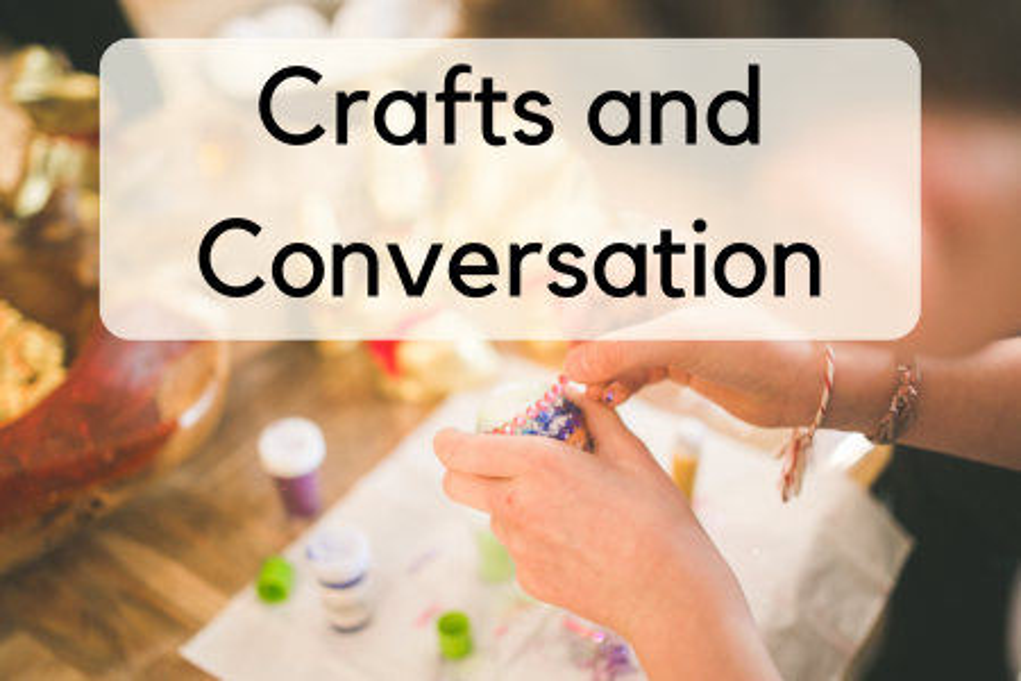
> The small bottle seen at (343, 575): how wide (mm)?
29mm.
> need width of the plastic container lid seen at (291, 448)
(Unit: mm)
35mm.
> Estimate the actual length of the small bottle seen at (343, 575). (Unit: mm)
57mm.
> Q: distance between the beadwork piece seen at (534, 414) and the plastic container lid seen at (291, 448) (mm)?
177mm.
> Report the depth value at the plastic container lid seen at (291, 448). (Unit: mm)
549mm.
